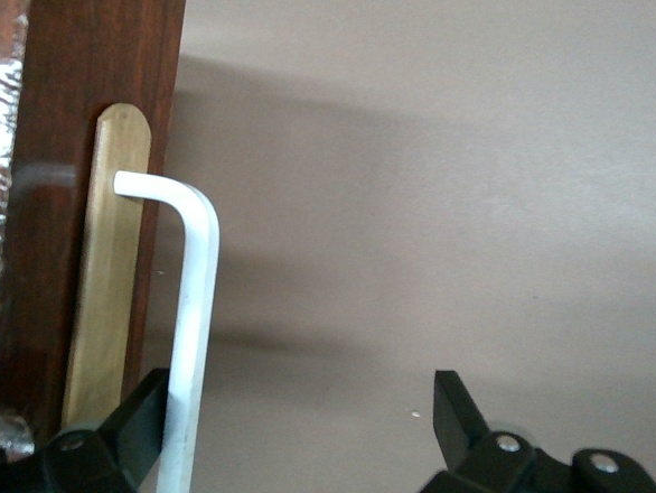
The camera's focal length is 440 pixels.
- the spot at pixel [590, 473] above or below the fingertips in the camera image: below
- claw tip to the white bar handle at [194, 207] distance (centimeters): 8.2
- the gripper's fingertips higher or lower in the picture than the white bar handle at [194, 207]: lower
